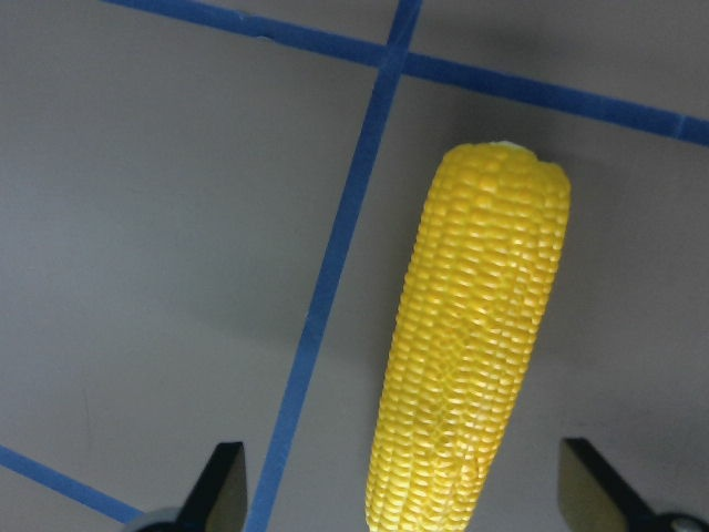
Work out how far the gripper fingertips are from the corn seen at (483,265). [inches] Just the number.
2.6
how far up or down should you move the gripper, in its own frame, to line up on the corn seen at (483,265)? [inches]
up by 2.2
